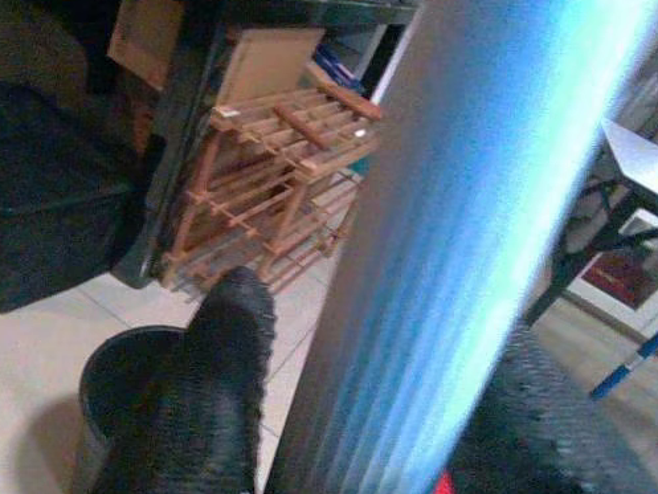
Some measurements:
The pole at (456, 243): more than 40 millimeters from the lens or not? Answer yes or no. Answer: Yes
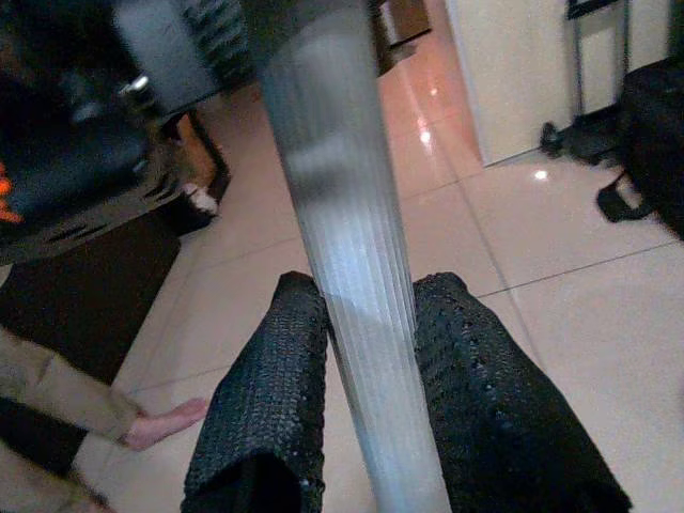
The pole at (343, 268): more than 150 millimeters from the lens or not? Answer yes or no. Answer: No
